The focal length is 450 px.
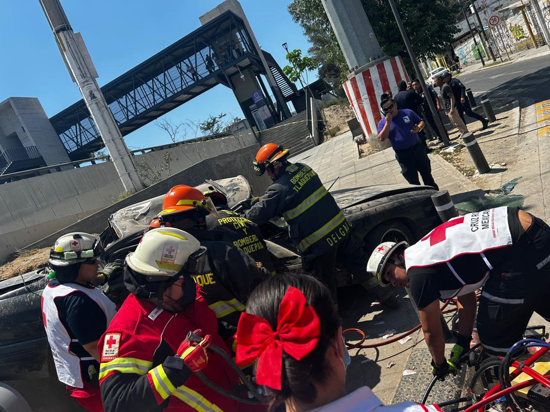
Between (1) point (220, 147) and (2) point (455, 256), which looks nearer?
(2) point (455, 256)

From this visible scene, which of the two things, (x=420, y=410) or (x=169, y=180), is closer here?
(x=420, y=410)

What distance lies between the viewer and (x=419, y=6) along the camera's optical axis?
48.2ft

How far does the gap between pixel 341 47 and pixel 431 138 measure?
372 centimetres

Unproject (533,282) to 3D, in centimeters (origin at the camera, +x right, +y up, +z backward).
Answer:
(134, -40, -236)

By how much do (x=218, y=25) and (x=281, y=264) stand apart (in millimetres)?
32479

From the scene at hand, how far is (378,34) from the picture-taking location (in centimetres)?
1508

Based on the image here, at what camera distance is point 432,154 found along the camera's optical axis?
1069 centimetres

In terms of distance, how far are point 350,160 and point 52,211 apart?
9377mm

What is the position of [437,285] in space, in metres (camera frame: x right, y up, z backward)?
(0.86, -0.42, -2.41)

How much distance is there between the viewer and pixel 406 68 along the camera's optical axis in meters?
15.8

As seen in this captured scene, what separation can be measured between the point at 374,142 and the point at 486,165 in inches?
250

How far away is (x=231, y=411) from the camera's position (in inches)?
93.0

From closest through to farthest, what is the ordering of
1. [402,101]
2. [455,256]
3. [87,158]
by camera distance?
[455,256] < [402,101] < [87,158]

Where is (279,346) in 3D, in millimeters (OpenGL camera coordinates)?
(13, -370, -1190)

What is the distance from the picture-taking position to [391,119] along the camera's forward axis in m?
6.85

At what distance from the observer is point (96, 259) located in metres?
3.10

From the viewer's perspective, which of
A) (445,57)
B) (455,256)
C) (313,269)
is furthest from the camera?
(445,57)

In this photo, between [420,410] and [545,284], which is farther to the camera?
[545,284]

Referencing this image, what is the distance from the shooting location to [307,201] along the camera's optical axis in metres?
4.35

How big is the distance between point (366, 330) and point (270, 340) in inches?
137

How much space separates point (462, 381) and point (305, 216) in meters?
1.94

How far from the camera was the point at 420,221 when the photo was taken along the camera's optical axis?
5.24 m
